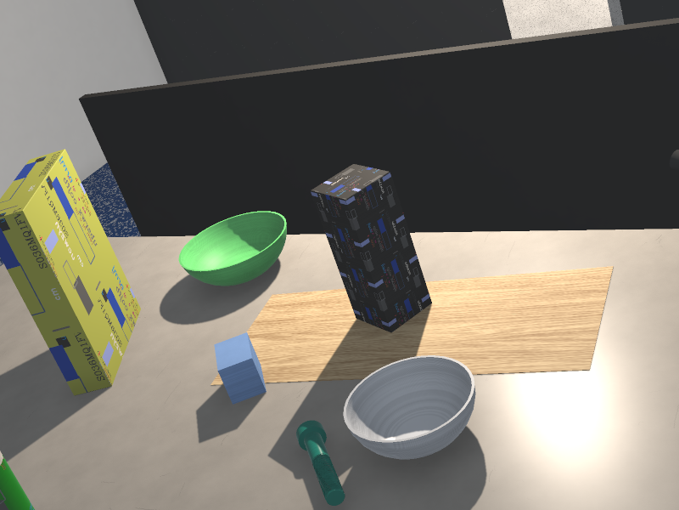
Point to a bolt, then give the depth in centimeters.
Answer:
(321, 460), 105.7 centimeters

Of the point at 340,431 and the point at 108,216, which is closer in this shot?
the point at 340,431

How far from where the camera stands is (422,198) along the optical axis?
1.766 meters

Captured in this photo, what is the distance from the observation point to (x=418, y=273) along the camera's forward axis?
1.275 m

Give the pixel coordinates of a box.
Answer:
(67,271)

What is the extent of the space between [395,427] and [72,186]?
603 mm

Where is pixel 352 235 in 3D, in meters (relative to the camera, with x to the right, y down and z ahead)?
(0.016, -0.023, 1.216)

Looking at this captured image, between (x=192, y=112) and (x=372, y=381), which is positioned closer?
(x=372, y=381)

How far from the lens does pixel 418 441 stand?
996 mm

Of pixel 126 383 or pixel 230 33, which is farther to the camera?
pixel 230 33

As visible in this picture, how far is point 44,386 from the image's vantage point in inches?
56.36

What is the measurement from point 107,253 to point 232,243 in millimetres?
209

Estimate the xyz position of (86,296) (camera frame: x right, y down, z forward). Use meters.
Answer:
(-0.337, 0.055, 1.366)

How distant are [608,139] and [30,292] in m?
0.856

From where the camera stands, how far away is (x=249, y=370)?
1226 mm

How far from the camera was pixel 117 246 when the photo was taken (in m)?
1.790

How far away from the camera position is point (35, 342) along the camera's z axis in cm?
156.1

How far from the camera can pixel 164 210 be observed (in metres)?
2.113

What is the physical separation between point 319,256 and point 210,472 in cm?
46.0
